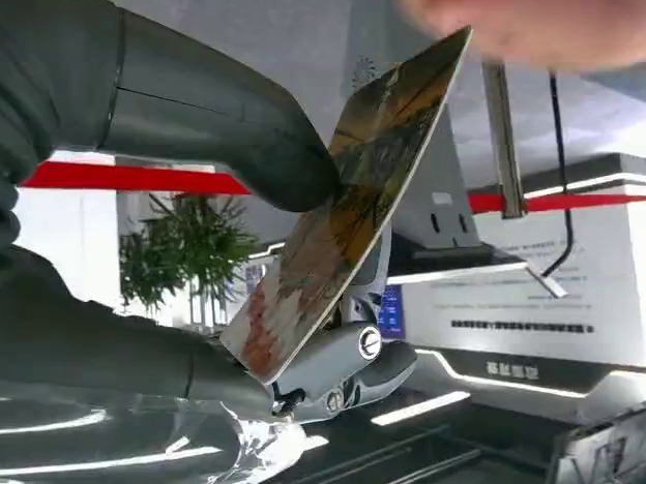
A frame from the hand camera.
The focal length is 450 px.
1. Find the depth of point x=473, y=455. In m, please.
about 4.37 m
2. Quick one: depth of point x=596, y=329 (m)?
about 4.42 m
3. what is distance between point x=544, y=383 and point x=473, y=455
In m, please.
about 1.11 m
